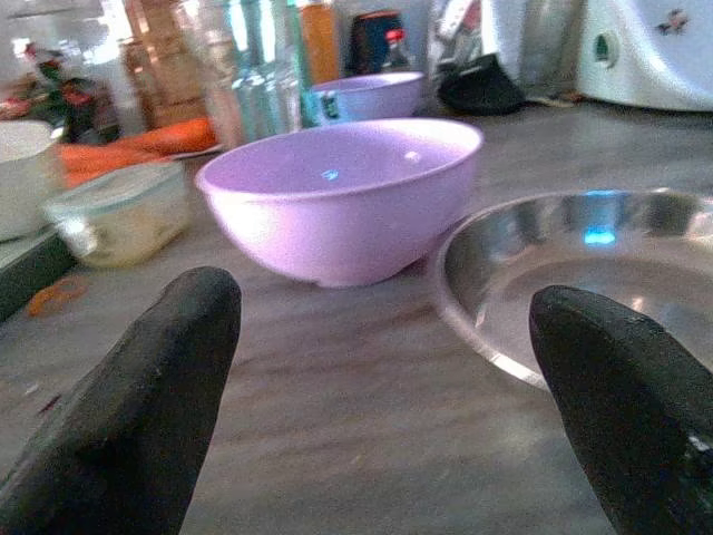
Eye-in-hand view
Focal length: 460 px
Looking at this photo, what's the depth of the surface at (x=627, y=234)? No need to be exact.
21 cm

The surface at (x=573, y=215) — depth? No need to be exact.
22 cm

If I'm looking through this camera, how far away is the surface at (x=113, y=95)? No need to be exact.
61 cm

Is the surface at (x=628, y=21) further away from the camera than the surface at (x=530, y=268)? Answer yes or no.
yes

